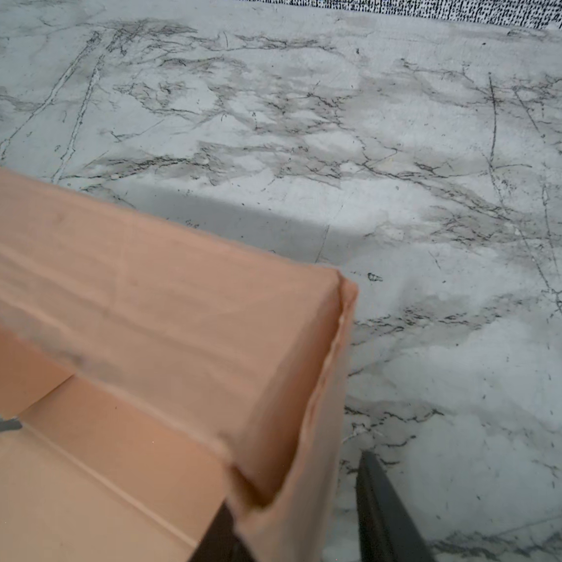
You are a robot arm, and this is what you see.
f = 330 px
1. Sideways adjustment for the box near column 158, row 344?
Compared with the fingertips, the box sits off to the side by 0.032 m to the left.
